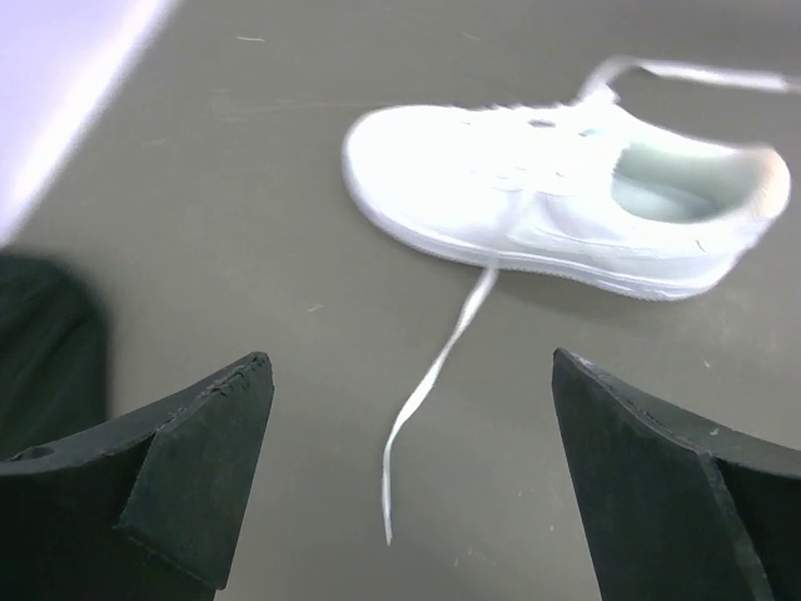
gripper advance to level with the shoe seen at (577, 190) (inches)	5.2
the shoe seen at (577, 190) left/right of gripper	right
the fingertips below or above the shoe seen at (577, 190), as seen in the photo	below
